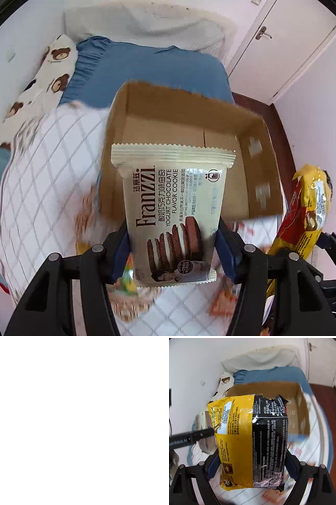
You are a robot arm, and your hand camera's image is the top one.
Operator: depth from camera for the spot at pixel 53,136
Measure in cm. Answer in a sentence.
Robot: The spot at pixel 53,136 has a depth from the camera of 29.9 centimetres.
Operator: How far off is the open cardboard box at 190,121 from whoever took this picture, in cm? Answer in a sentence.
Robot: The distance from the camera to the open cardboard box at 190,121 is 35.5 centimetres.
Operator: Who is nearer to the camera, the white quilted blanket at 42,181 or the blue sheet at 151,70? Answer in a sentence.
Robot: Of the white quilted blanket at 42,181 and the blue sheet at 151,70, the shallower in depth is the white quilted blanket.
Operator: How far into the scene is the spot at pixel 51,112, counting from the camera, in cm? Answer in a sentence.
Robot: Seen from the camera, the spot at pixel 51,112 lies at a depth of 32.1 centimetres.
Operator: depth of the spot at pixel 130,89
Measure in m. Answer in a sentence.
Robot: Looking through the camera, the spot at pixel 130,89 is about 0.270 metres away.
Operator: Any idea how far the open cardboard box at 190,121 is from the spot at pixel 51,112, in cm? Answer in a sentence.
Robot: Between the open cardboard box at 190,121 and the spot at pixel 51,112, the distance is 37.5 centimetres.
